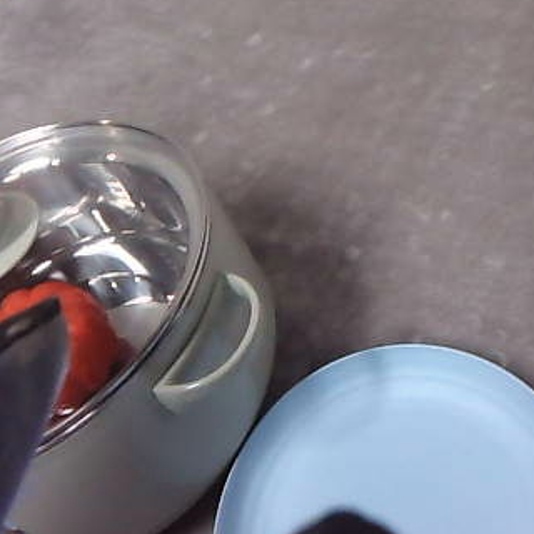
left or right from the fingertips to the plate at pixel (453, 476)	Right
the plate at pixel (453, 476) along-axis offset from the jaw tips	8.4 in
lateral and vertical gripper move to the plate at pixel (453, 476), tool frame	2.6 in to the right / 9.2 in down
